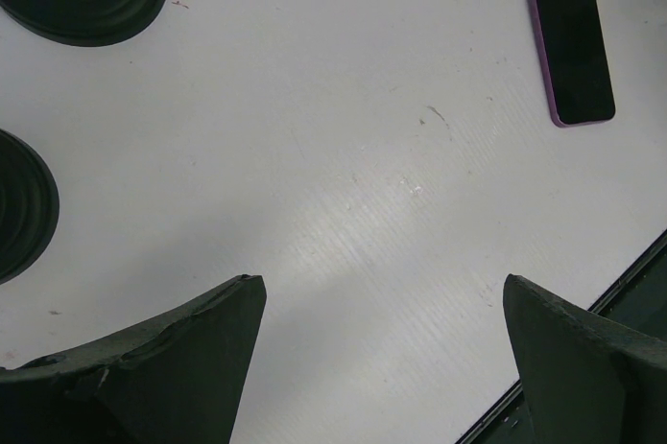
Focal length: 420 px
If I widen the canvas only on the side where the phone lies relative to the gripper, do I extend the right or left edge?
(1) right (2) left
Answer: (1)
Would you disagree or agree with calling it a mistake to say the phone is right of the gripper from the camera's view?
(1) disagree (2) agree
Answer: (1)
